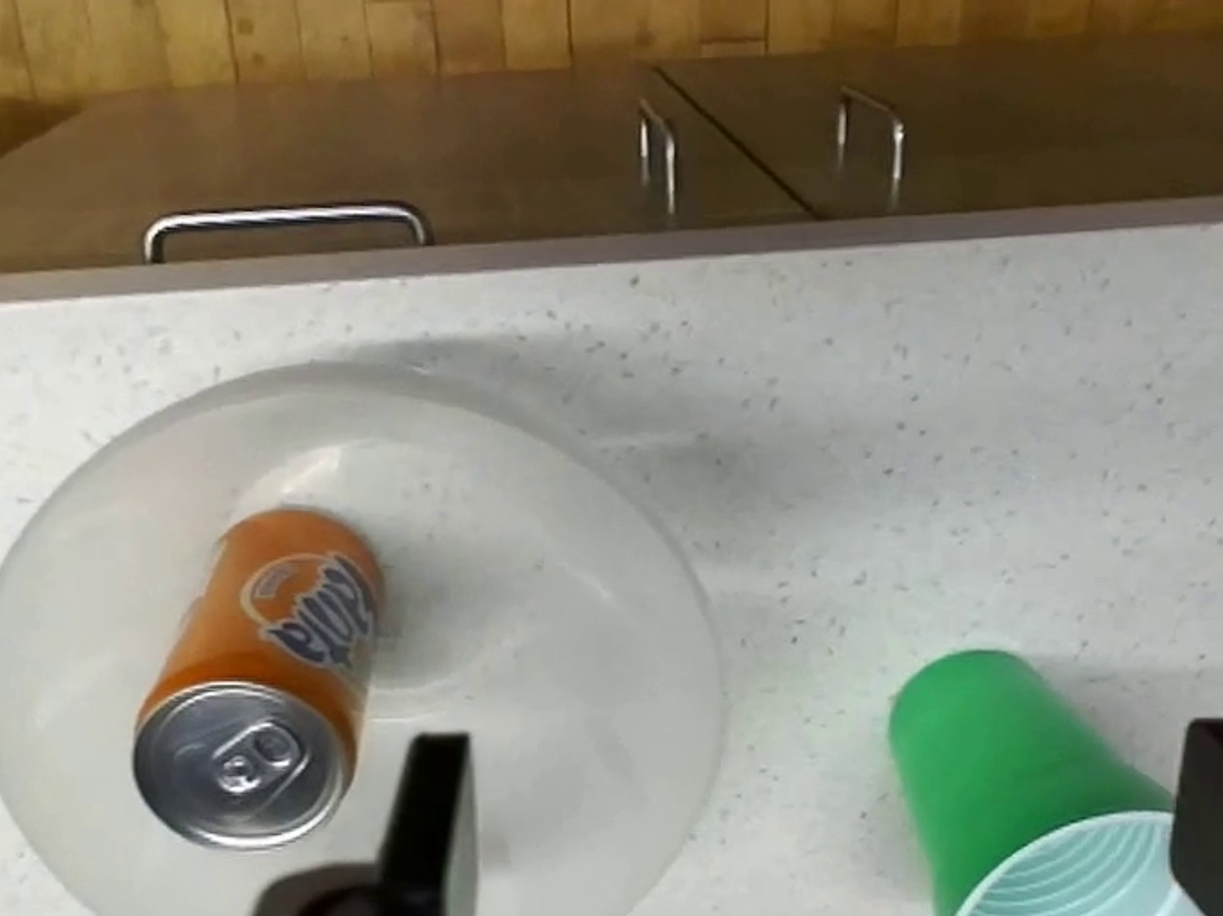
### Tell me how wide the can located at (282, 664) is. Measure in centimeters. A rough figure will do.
approximately 5 cm

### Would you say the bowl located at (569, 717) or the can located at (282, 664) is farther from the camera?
the bowl

